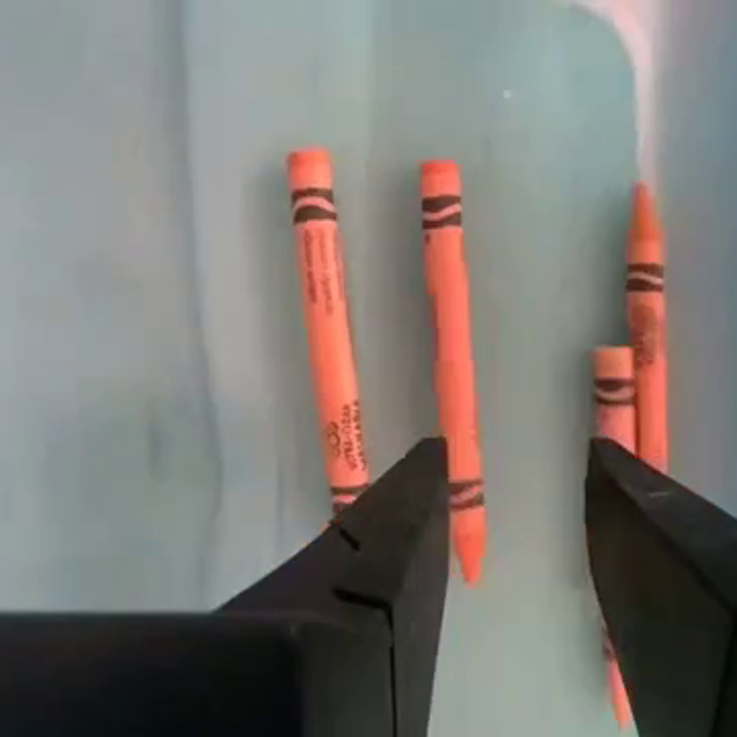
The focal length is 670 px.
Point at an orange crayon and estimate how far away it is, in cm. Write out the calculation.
Position in the image: (441, 177)
Endpoints: (437, 163), (471, 583)
Span in pixels = sqrt((471 - 437)^2 + (583 - 163)^2) = 421 px
Real span ≈ 9.6 cm
Depth = focal length * real span / span in pixels = 670 * 9.6 / 421 = 15.3 cm
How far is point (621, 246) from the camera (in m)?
0.164
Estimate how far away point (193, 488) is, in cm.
14.2
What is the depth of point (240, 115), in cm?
14.1
